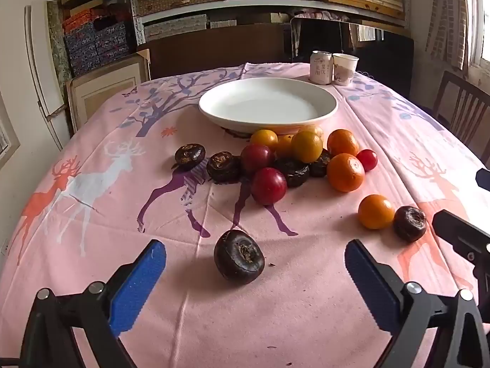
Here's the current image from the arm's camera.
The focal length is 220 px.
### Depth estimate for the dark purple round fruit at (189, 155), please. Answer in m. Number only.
0.277

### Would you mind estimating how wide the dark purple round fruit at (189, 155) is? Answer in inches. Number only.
1.7

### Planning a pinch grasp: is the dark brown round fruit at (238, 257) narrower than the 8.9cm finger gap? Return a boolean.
True

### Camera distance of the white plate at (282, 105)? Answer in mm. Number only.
416

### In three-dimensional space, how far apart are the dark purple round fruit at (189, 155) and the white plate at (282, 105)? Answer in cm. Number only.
22.9

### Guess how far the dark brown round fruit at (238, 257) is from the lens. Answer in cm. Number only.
15.8

